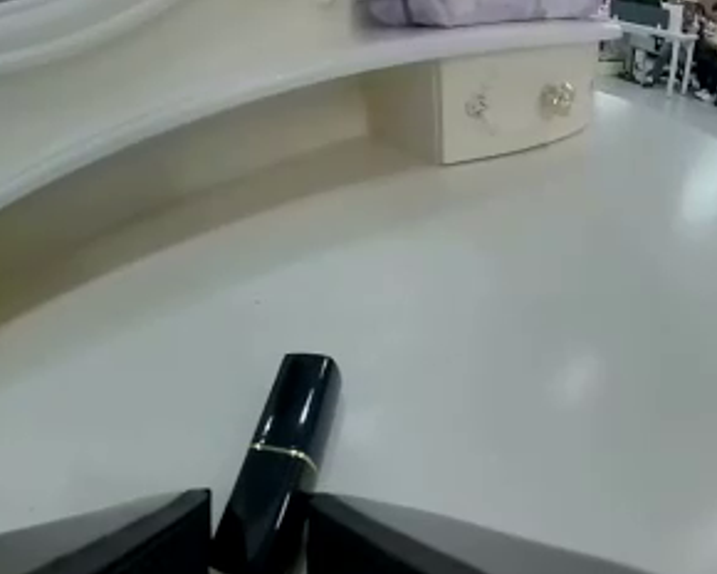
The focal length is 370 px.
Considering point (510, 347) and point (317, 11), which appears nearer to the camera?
point (510, 347)

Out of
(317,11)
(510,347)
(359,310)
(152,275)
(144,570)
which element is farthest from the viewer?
(317,11)

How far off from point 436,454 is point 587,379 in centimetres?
6.5

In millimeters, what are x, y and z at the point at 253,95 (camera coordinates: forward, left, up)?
(174, 49, 99)

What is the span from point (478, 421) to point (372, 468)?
0.040m

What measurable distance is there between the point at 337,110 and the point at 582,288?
0.778ft

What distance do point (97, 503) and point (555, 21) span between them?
0.376 metres

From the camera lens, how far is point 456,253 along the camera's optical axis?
0.635ft

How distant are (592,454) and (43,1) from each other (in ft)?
1.214

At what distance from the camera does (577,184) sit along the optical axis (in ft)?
0.768

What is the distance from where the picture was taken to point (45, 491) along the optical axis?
0.344 feet

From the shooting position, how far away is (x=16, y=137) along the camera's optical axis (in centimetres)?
19.6

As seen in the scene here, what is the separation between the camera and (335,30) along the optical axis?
0.274m

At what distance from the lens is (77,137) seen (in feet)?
0.496

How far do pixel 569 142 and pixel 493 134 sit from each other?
77mm

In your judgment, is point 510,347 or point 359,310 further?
point 359,310

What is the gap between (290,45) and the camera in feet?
0.870

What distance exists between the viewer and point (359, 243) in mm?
206

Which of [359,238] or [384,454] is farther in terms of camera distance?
[359,238]

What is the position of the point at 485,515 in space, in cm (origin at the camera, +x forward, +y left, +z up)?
(10.4, -4.1, -6.8)

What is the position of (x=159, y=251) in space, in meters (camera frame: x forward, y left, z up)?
(0.226, 0.132, 0.026)

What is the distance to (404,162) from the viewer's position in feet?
0.908

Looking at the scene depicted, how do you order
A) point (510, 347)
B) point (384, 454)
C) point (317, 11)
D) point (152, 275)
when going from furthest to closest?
1. point (317, 11)
2. point (152, 275)
3. point (510, 347)
4. point (384, 454)
